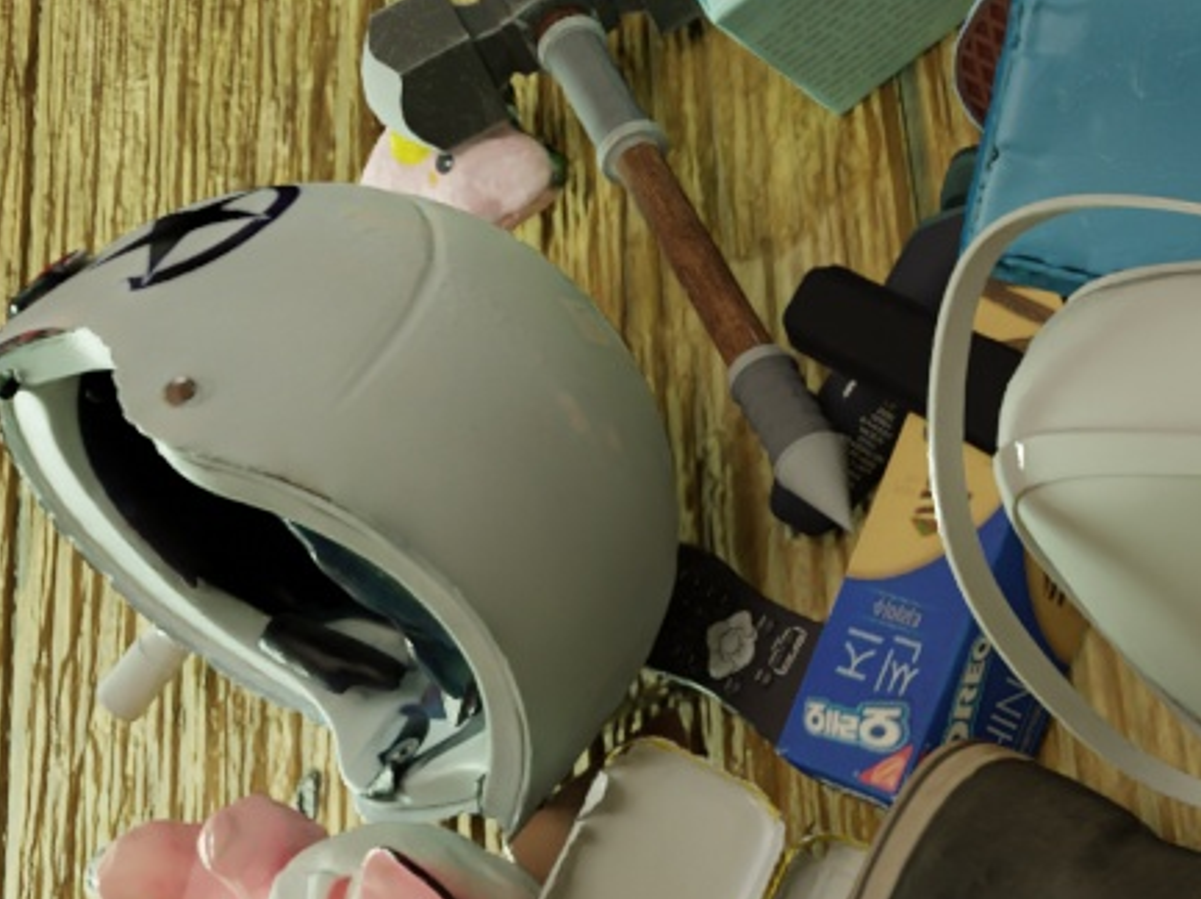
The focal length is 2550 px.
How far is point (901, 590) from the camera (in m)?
0.757
